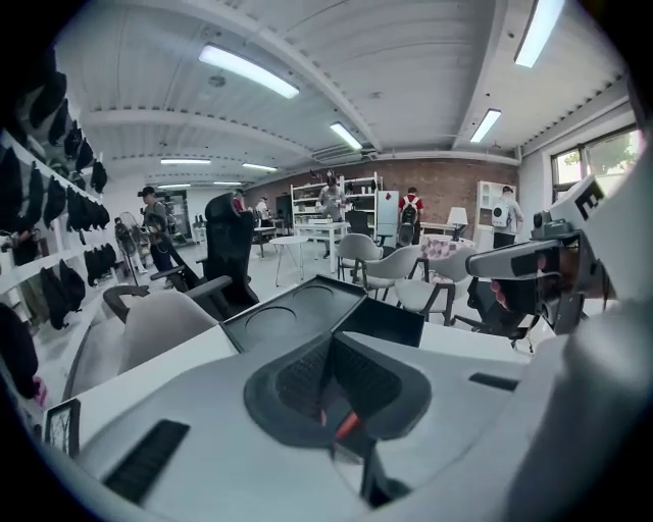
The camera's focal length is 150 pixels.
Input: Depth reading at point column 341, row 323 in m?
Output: 0.23 metres, roughly.
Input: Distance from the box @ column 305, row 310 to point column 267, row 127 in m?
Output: Around 3.80 metres.
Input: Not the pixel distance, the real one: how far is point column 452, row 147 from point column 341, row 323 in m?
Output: The distance is about 4.66 metres.
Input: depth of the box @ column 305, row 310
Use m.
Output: Its depth is about 0.26 metres.
